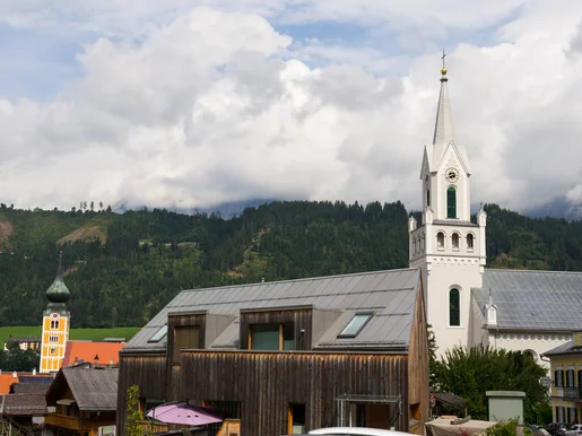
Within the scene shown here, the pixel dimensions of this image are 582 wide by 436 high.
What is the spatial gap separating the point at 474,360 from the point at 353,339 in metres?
23.5

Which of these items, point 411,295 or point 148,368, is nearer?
point 411,295

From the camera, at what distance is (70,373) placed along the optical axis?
52869mm

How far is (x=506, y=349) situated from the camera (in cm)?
7820

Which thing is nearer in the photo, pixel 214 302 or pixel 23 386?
pixel 214 302

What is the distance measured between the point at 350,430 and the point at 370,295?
16.2 metres

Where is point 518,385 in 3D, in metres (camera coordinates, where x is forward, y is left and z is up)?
(56.96, -14.06, -10.39)

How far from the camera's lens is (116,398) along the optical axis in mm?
48717

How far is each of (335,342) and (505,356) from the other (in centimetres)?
2823

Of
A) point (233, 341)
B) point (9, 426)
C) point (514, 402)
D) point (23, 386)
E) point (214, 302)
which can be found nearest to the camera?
point (514, 402)

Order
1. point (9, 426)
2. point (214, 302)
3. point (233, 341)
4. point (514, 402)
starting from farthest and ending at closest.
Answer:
point (9, 426) > point (214, 302) > point (233, 341) > point (514, 402)

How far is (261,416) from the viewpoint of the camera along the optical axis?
3496 cm

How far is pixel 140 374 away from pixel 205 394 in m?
7.62

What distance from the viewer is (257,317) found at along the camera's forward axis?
3736 cm

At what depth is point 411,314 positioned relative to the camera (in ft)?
108

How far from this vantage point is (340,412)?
3289cm

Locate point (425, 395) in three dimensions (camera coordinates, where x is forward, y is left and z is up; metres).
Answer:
(34.74, -5.08, -6.73)

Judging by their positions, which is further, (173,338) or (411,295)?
(173,338)

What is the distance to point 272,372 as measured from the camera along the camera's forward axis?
35.0 meters

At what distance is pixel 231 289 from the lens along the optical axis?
47.7 metres

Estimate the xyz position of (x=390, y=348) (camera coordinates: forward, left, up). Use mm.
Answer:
(32038, -3467, -4553)

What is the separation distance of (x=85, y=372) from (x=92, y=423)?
4256 mm

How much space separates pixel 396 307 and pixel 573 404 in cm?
3391
